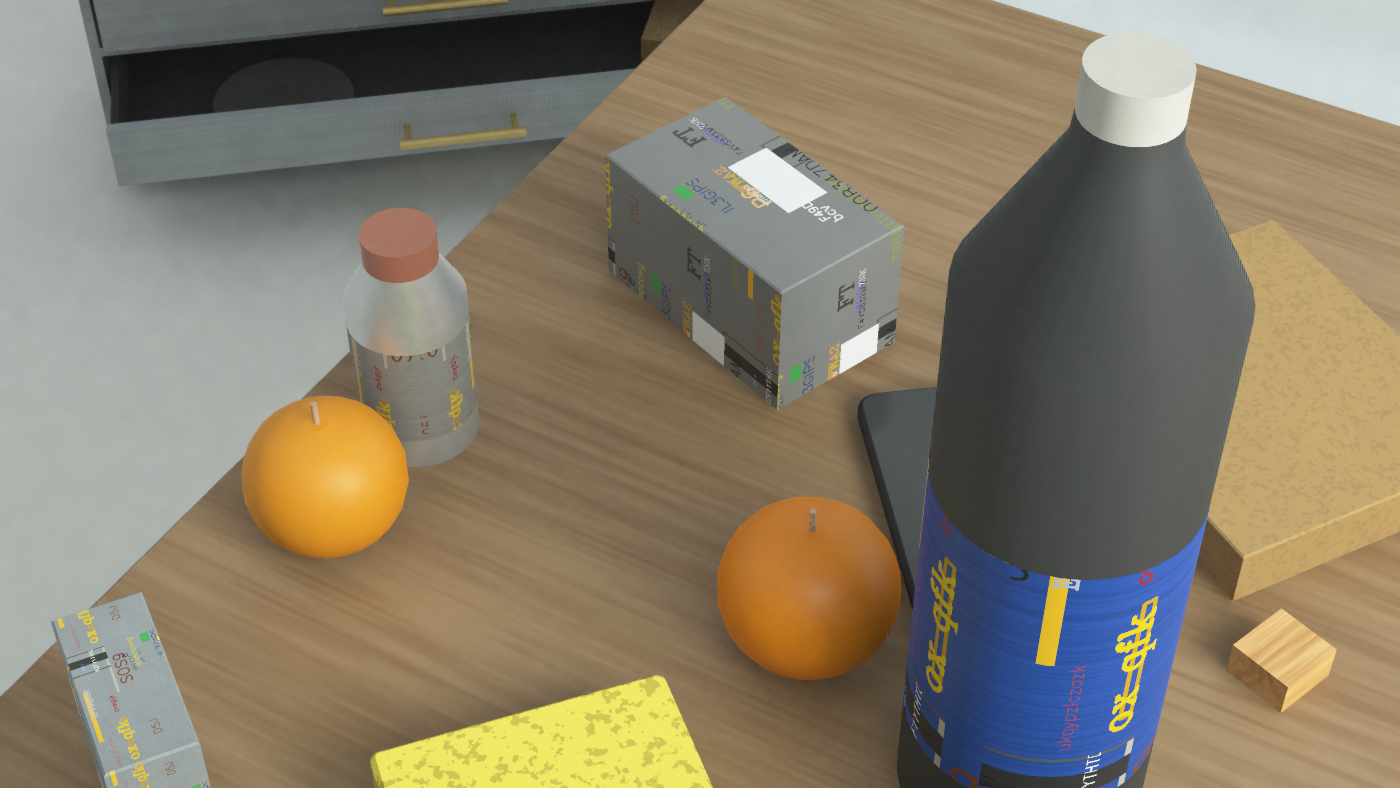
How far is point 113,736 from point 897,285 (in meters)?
0.393

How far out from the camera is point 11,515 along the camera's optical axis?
2.142 meters

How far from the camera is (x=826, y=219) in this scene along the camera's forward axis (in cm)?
92.2

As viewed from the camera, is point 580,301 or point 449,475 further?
point 580,301

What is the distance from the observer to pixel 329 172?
2.528m

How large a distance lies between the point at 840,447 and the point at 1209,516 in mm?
155

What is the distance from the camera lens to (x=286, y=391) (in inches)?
89.27

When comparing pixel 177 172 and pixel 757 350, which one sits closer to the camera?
pixel 757 350

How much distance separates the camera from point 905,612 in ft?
2.807

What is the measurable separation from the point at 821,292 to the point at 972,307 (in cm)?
28.3

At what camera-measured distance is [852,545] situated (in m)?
0.799

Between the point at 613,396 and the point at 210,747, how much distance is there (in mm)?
233

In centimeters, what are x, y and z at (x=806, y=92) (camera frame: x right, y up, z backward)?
(5.3, 15.0, -109.9)

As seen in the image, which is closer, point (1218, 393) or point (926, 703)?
point (1218, 393)

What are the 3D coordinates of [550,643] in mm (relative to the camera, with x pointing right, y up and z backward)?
(-57, -95, -844)

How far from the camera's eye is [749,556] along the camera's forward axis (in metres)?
0.802

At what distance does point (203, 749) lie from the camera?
80.7cm
